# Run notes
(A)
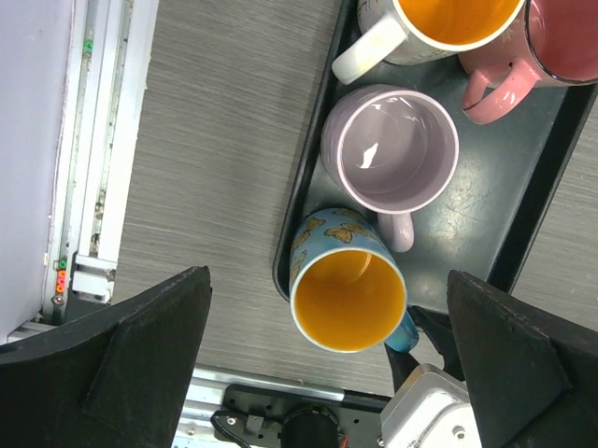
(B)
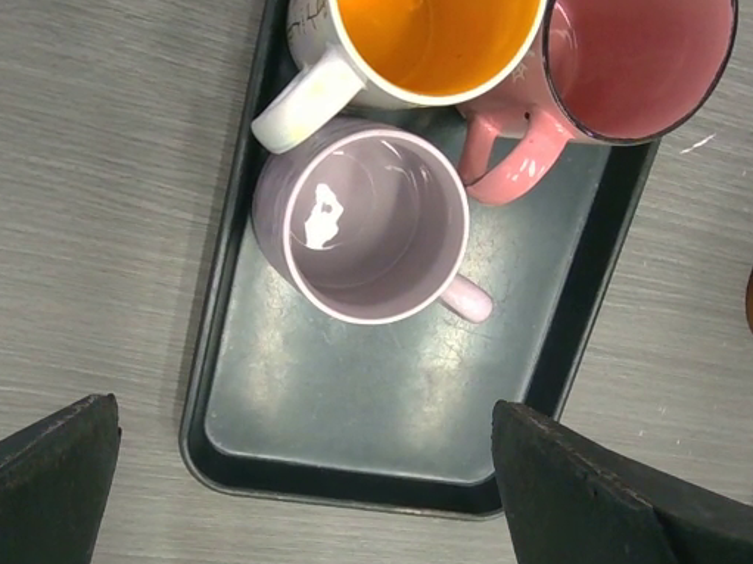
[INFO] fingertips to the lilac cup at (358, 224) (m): 0.247
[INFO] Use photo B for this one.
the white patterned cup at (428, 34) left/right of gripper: right
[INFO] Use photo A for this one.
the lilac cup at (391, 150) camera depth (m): 0.371
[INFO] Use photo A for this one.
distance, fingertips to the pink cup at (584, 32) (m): 0.293
